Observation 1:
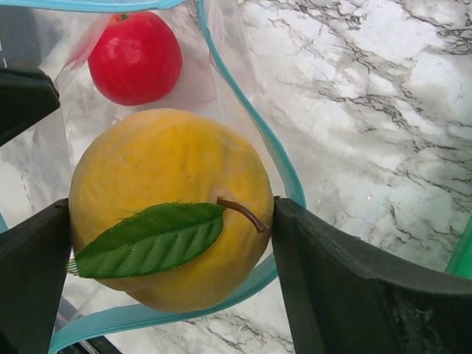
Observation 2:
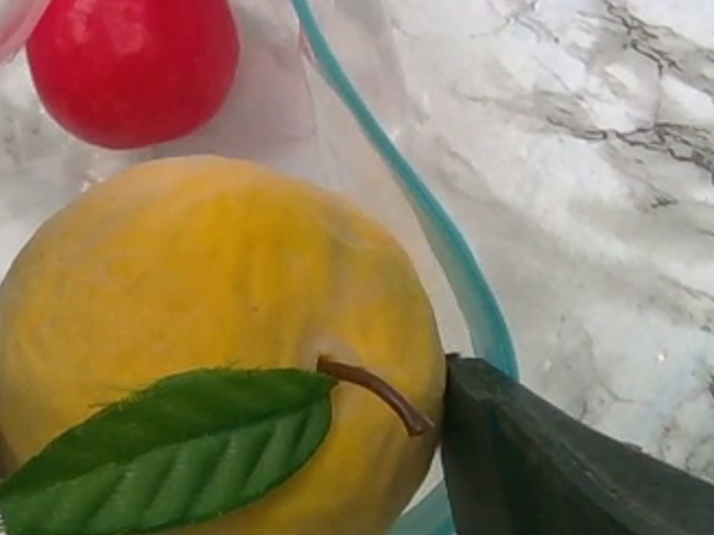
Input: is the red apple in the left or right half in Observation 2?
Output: Left
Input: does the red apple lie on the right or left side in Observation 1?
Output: Left
